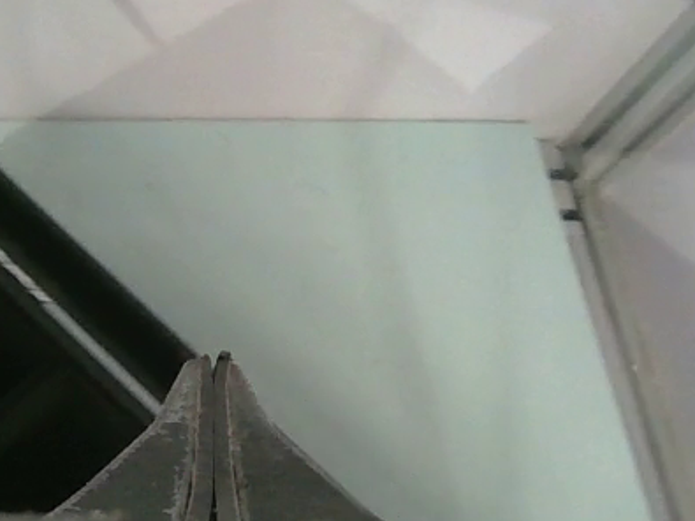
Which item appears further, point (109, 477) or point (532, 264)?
point (532, 264)

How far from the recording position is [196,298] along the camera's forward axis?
390 mm

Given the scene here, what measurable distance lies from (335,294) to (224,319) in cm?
6.3

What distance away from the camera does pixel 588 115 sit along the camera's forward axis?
51.6 centimetres

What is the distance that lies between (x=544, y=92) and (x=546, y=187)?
5.7 centimetres

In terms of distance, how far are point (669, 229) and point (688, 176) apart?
0.106ft

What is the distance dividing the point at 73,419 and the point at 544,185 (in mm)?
322

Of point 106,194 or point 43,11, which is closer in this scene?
point 43,11

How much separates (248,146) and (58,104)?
11.0 centimetres

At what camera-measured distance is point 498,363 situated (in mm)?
426

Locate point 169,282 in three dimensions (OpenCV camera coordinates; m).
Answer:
(-0.093, 0.011, 0.389)

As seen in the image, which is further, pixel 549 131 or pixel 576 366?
pixel 549 131

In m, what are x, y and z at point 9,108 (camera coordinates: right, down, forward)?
(-0.184, -0.084, 0.393)

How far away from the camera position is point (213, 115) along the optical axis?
439mm

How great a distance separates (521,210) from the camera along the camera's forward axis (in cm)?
47.6

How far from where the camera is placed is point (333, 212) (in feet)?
1.435

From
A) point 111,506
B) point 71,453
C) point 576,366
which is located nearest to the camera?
point 111,506

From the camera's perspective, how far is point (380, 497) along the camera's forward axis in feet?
1.225

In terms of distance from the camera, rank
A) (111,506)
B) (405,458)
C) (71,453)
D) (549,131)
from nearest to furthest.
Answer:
1. (111,506)
2. (71,453)
3. (405,458)
4. (549,131)

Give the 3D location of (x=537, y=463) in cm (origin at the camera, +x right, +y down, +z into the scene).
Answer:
(9.6, 10.5, 40.7)

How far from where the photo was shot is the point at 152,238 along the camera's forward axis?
15.62 inches

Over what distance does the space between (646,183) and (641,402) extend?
0.438 ft

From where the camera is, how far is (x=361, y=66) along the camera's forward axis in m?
0.429
